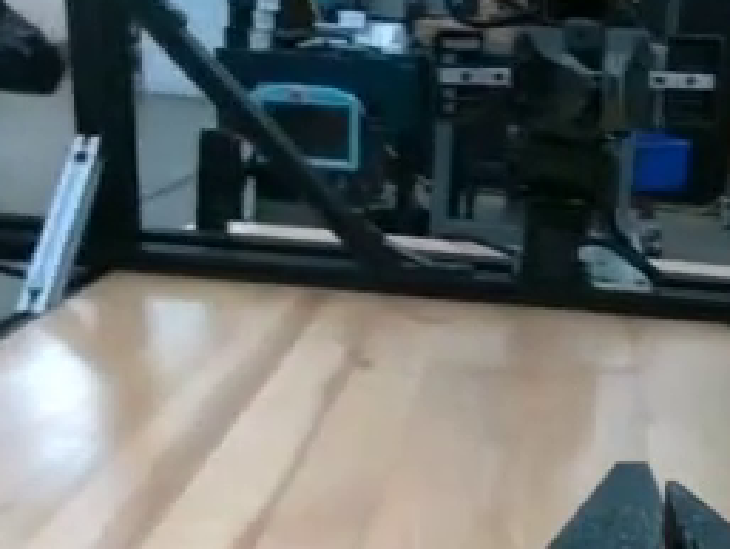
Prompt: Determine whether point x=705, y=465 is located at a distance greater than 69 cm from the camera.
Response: no

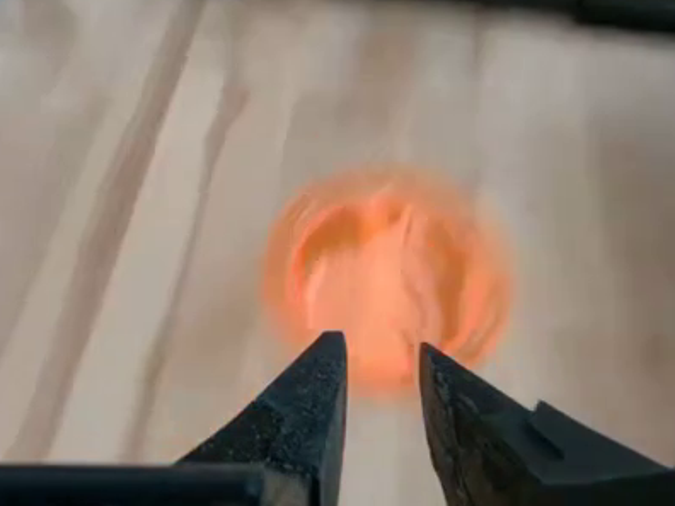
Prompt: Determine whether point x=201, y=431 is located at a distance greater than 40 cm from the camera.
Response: no

